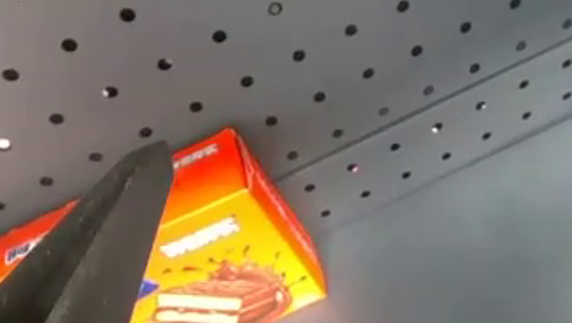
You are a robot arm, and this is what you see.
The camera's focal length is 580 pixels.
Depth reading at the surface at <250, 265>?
I'd say 10.5 inches.
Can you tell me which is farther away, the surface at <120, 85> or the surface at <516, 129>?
The surface at <516, 129>, it's more distant.
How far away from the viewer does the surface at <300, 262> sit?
It's roughly 10.9 inches from the lens.
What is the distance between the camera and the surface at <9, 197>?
It's about 10.5 inches away.
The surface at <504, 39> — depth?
The camera is 10.7 inches from the surface at <504, 39>.
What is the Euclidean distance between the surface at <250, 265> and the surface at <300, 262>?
About 1.0 inches, straight-line.
